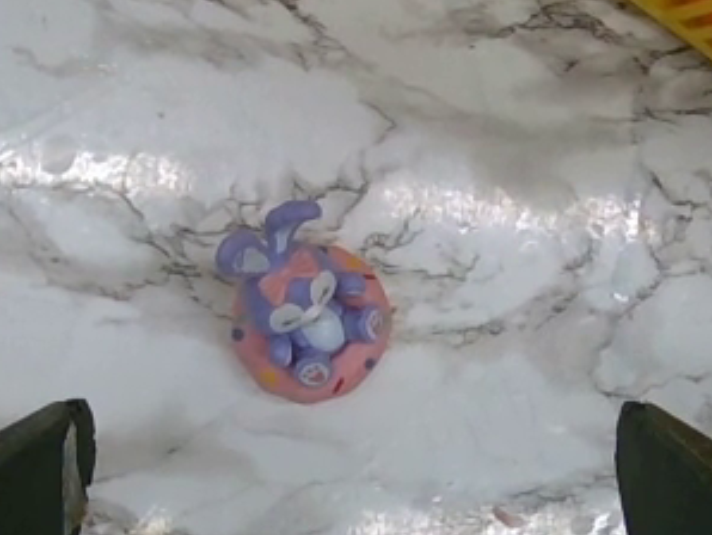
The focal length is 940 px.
The depth of the point at <524, 266> is 0.40 meters.
The distance from the camera to the point at <610, 154> is 0.41 meters.
The distance of the point at <610, 154> from the point at <636, 118> is about 0.02 meters.
The point at <273, 10> has a depth from the camera of 0.38 meters.
The distance separating the point at <524, 266> and the point at <273, 10> is roughly 0.15 meters.
